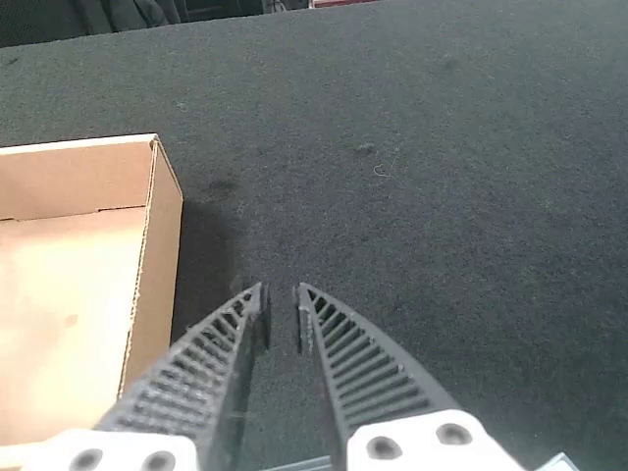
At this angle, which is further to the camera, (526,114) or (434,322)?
(526,114)

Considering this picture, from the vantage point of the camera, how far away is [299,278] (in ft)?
0.86

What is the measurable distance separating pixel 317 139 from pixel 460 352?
174 mm

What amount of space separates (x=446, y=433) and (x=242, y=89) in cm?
32.7

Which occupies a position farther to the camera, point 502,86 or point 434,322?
point 502,86

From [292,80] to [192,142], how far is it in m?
0.10

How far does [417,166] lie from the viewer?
0.30 meters

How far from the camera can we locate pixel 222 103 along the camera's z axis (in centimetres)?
35.4

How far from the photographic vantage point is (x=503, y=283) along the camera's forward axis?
25.0cm

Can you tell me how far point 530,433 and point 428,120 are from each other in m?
0.21

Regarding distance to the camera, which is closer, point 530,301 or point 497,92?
point 530,301

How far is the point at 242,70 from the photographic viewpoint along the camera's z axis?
1.231ft

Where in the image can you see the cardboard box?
[156, 235]

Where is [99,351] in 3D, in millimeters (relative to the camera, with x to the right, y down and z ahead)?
(-118, 68, 254)

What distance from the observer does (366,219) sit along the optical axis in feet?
0.92

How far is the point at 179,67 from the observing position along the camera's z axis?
38.5cm

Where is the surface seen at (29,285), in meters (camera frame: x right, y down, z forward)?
(-0.175, 0.034, 0.281)

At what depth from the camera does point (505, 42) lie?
37.1 centimetres
